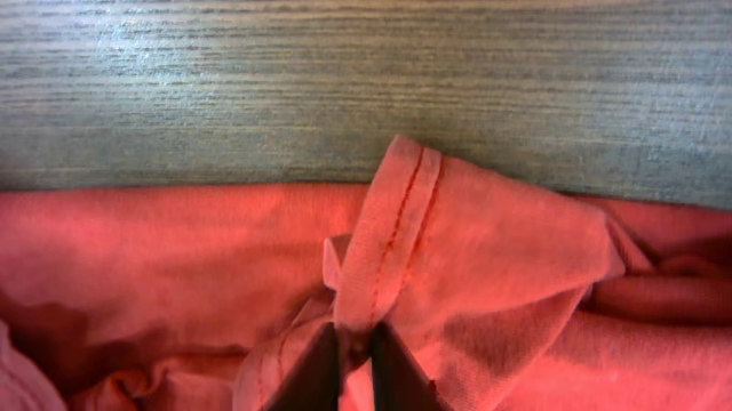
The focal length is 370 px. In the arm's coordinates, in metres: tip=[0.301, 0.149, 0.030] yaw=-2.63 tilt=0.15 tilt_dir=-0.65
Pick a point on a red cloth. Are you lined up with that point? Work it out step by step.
Red cloth: pixel (550, 295)
Where the gripper would land: (361, 340)
Gap right in the picture: about 0.054 m
Gap up in the picture: about 0.004 m
Picture right, in the arm's axes = (cos(yaw), sin(yaw)) = (cos(-2.63), sin(-2.63)) = (-0.872, -0.490)
Picture up, in the arm's axes = (-sin(yaw), cos(yaw)) = (0.490, -0.872)
Move = gap right * picture right + gap up * picture up = 0.054 * (-0.872, -0.490) + 0.004 * (0.490, -0.872) = (-0.045, -0.030) m
Target = tip + move = (0.301, 0.149) + (-0.045, -0.030) = (0.256, 0.119) m
Distance to move = sqrt((-0.045)^2 + (-0.030)^2) = 0.054 m
Lined up (within 0.02 m)? 0.054 >= 0.02, so no
